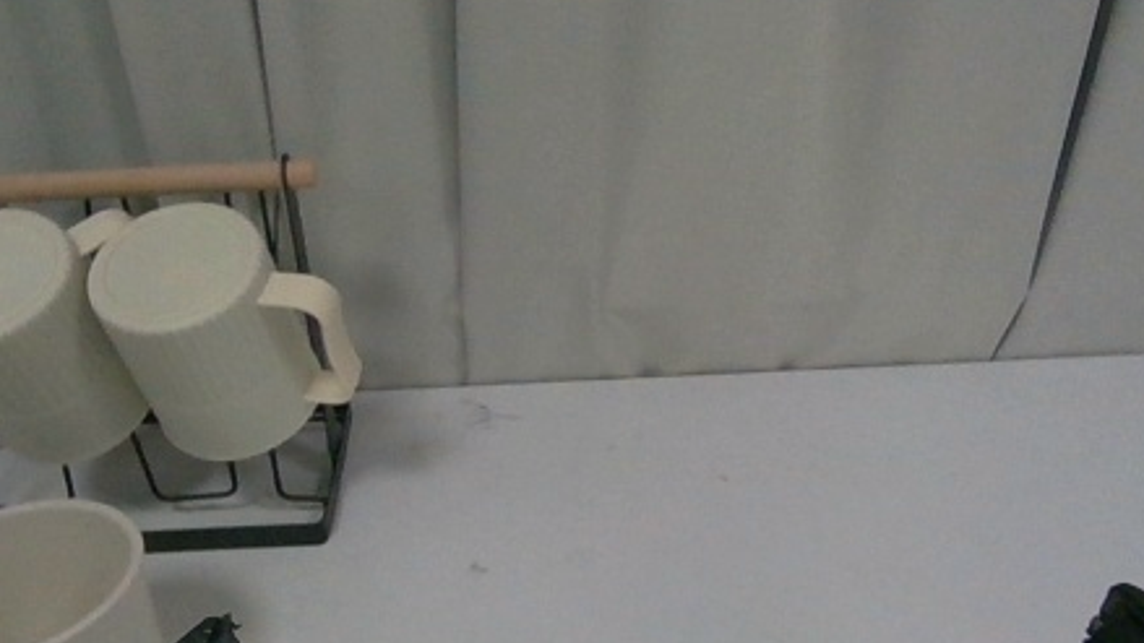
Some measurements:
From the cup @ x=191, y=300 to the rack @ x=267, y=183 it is 93 millimeters.
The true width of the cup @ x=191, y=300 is 86 millimeters.
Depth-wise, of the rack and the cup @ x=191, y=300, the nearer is the cup.
